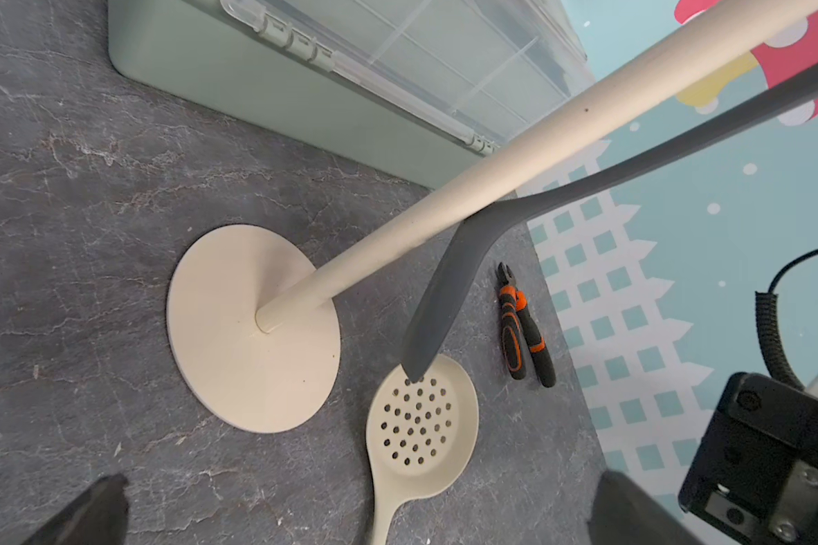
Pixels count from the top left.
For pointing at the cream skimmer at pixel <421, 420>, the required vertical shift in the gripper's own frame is down.
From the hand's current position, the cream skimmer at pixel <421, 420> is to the right.
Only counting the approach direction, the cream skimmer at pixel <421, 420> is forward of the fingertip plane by 210 millimetres.
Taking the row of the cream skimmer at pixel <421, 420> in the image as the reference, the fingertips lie below it.
